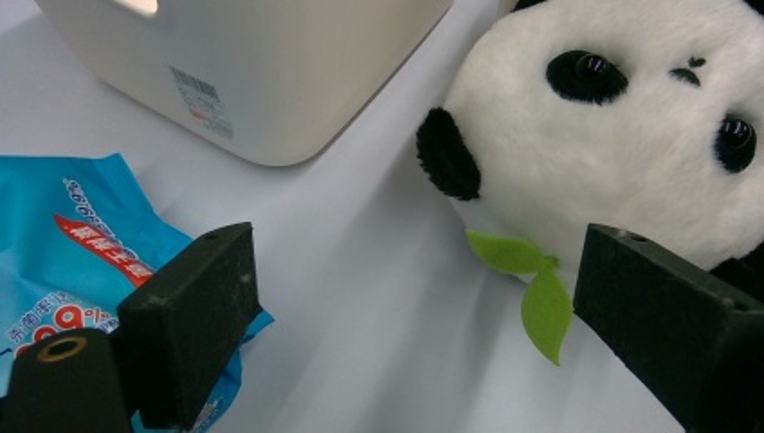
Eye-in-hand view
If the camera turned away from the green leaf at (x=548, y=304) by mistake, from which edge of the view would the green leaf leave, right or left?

right

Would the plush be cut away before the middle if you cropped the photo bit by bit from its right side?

yes

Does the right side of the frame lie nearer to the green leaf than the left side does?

yes

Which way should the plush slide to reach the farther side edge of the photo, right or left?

left

